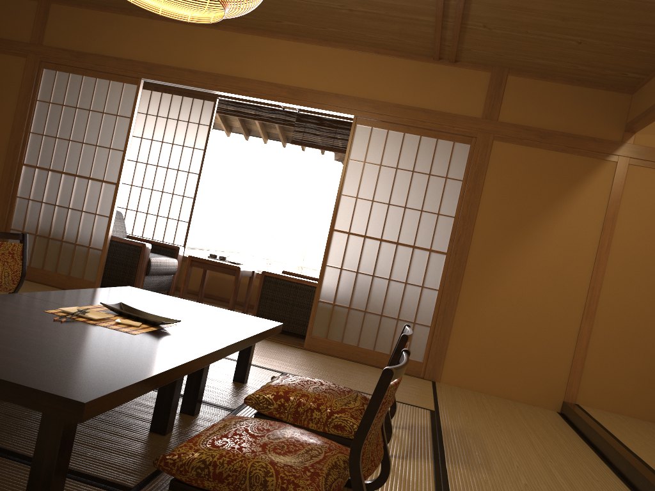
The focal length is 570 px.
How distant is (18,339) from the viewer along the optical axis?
1.78 m

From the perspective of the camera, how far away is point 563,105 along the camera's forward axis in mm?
4334

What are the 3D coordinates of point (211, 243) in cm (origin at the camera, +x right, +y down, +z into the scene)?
(-265, -31, 1293)

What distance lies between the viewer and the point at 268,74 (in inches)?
186

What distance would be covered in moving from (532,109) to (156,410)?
3.57 meters

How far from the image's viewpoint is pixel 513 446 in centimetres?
310

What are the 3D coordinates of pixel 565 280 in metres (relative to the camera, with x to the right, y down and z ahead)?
(1.80, 0.18, 4.31)

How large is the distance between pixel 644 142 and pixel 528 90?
0.93 metres

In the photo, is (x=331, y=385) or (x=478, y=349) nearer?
(x=331, y=385)

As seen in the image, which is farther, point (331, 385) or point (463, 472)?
point (331, 385)

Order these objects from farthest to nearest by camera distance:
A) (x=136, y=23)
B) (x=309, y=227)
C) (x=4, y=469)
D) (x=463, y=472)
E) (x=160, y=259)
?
(x=309, y=227), (x=160, y=259), (x=136, y=23), (x=463, y=472), (x=4, y=469)

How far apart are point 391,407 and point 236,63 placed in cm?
321

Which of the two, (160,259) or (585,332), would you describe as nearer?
(585,332)

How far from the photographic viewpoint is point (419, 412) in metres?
3.41

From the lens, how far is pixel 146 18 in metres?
4.90

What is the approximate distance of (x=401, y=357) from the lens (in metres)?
2.01

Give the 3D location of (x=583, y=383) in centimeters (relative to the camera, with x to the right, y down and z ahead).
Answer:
(193, 96, 427)

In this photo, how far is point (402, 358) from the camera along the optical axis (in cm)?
198

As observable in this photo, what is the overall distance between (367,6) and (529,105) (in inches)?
58.7

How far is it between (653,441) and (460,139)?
2.49 meters

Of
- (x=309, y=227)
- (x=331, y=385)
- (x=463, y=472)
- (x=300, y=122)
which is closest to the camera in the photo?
(x=463, y=472)

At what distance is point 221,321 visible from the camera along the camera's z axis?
9.65ft

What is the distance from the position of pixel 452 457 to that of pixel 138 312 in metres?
1.61
